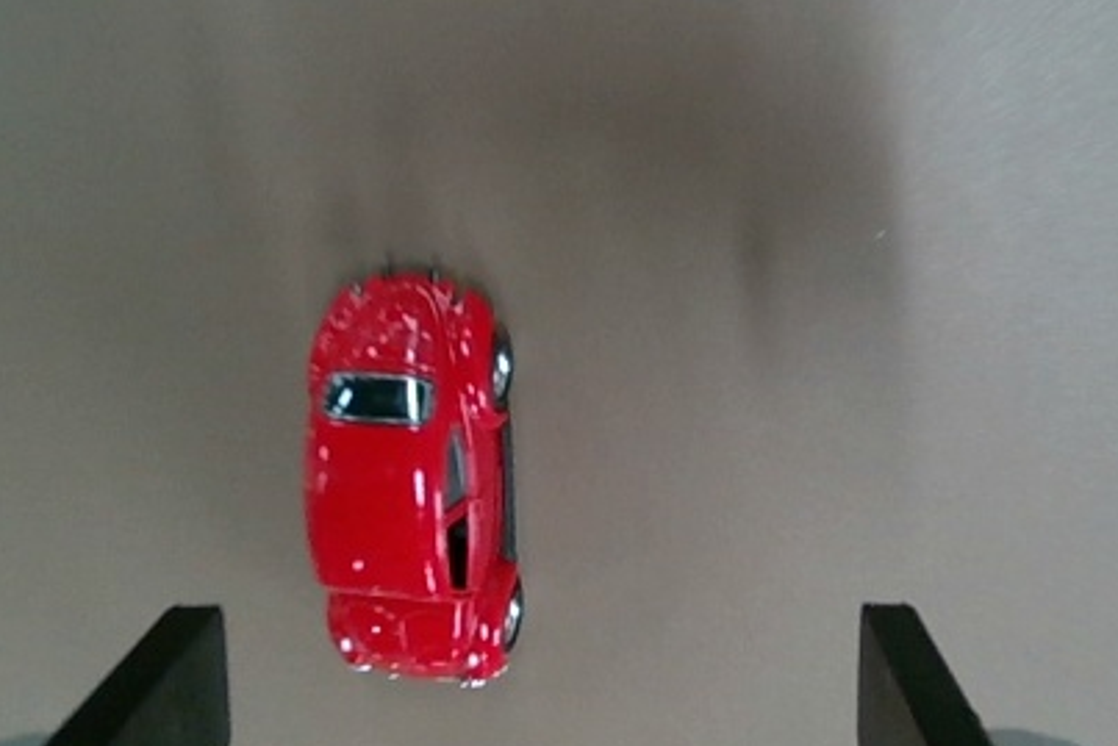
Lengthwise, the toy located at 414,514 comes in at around 3 inches.
